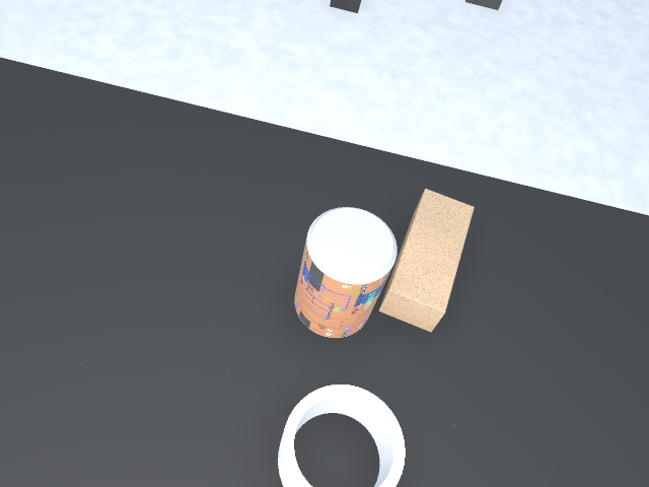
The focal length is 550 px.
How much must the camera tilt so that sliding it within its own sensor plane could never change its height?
34 deg
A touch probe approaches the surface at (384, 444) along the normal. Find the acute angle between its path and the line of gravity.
90 deg
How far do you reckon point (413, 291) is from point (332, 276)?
10.9 cm
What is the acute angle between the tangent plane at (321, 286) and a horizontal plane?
90 deg
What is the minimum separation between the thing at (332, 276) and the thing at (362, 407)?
5.9 cm
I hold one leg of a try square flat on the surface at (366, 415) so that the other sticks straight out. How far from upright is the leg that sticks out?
90 deg
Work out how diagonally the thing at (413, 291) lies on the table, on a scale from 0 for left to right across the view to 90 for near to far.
69 deg
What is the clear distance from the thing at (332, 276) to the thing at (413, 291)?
0.9 cm
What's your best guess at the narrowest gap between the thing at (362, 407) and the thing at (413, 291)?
9.8 cm
